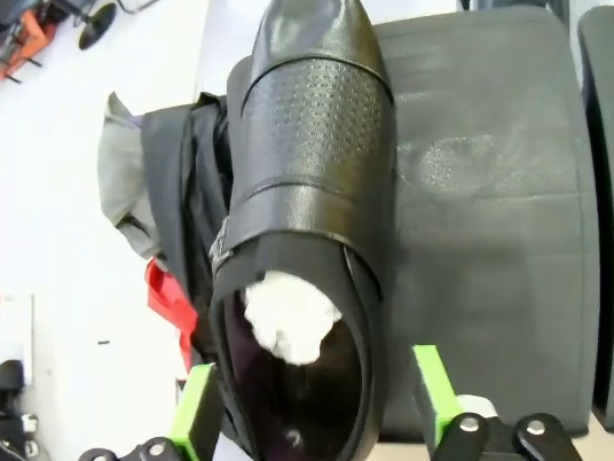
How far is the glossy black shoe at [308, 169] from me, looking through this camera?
Roughly 6.5 inches from the viewpoint.
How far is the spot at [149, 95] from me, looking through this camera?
Roughly 73.5 inches from the viewpoint.
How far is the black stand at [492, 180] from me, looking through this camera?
Roughly 8.1 inches from the viewpoint.
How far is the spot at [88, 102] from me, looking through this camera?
Roughly 82.4 inches from the viewpoint.
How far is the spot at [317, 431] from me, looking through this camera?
Roughly 7.2 inches from the viewpoint.
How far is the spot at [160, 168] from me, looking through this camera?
Roughly 25.2 inches from the viewpoint.
